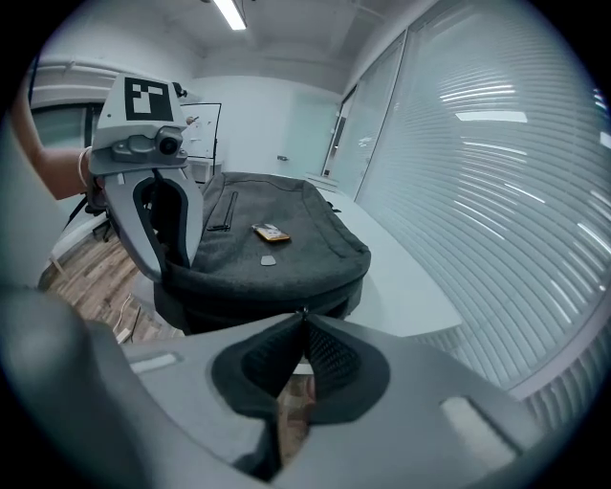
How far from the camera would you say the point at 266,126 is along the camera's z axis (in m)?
2.273

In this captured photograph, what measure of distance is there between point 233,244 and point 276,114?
3200 mm

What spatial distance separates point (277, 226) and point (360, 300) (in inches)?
7.89

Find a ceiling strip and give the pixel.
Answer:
[229, 11]

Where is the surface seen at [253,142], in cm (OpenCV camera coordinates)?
(-102.2, -202.4, 240.5)

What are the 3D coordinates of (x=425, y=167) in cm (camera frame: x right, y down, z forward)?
(45.6, -28.9, 41.1)

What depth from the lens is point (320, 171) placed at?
2.754 meters

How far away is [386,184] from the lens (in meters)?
0.653

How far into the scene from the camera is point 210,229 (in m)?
0.205

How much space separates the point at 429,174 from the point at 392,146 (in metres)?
0.358

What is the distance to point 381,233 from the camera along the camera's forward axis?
512 mm

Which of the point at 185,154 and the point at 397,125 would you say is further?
the point at 397,125

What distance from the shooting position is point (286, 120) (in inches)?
87.90

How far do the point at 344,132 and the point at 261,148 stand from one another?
172.1cm

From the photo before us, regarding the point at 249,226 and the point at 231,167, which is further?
the point at 231,167

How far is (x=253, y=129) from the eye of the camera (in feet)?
7.493

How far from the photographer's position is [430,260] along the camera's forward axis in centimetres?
36.4

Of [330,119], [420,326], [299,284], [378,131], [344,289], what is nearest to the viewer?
[299,284]
